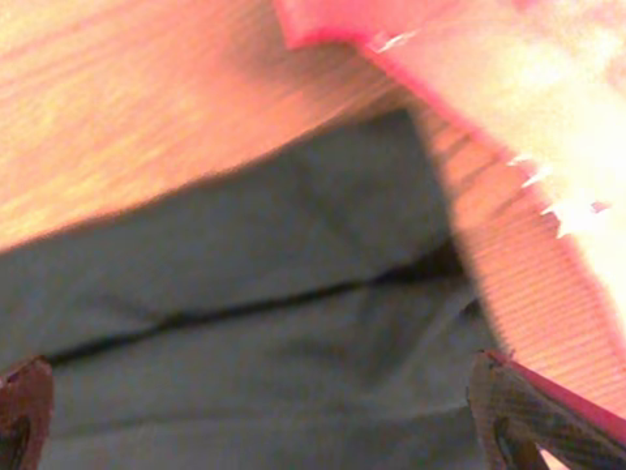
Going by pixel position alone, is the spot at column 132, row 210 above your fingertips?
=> Yes.
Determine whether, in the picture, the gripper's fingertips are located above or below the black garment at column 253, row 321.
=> The gripper's fingertips appear below the black garment at column 253, row 321 in the picture.
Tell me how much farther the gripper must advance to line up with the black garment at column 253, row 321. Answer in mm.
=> In the gripper's forward direction, the gap from the tips to the black garment at column 253, row 321 measures 148 mm.
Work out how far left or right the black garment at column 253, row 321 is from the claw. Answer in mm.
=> Lining my fingers up with the black garment at column 253, row 321 takes a sideways move of 3 mm to the left.
